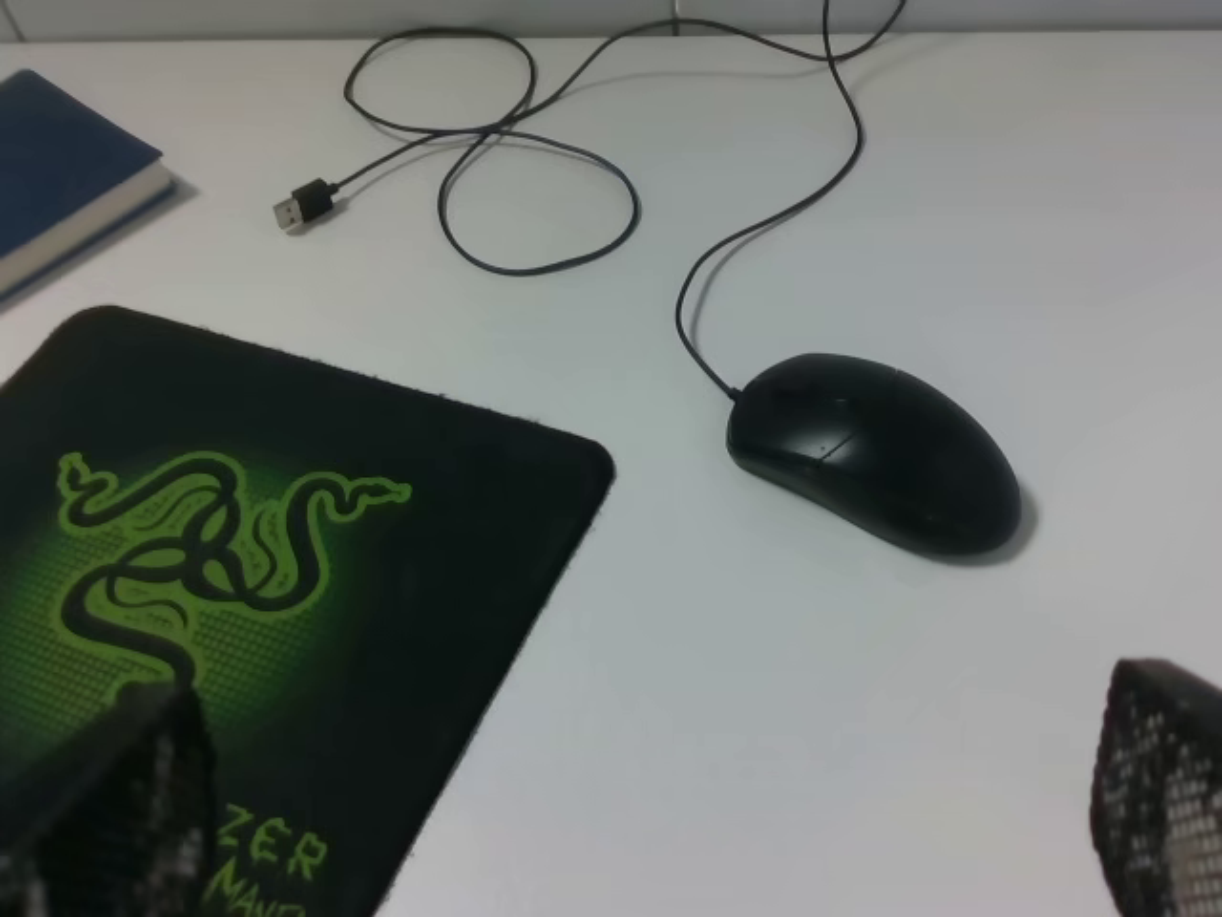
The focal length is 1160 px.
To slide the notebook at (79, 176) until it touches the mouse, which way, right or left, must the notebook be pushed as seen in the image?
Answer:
right
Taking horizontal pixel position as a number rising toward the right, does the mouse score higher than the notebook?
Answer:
yes
